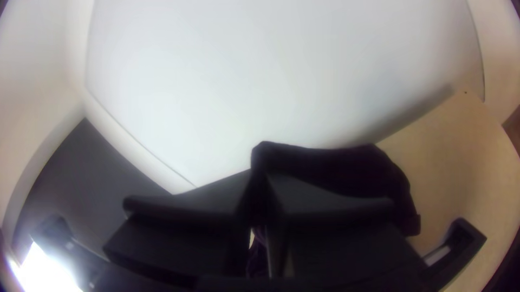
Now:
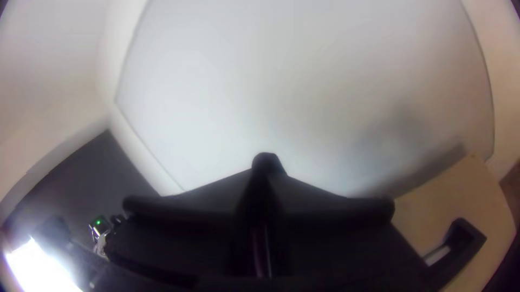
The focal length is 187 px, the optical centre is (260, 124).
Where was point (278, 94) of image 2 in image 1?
[233, 36]
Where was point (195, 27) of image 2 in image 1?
out of view
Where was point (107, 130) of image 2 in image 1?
[84, 118]
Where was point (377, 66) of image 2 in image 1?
out of view
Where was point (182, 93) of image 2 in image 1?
[140, 58]
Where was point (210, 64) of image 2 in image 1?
[162, 21]
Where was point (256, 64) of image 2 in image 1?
[206, 10]
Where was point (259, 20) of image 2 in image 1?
out of view
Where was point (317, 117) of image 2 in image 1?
[278, 56]
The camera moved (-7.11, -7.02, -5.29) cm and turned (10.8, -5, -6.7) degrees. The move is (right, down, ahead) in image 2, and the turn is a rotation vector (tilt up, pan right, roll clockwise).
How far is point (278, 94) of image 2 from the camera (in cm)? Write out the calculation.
In image 1: (233, 36)
Lens distortion: too large to triangulate
Estimated depth: about 63.0 cm
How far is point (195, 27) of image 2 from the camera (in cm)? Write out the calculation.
In image 1: out of view, so can't triangulate
Estimated depth: about 60.4 cm
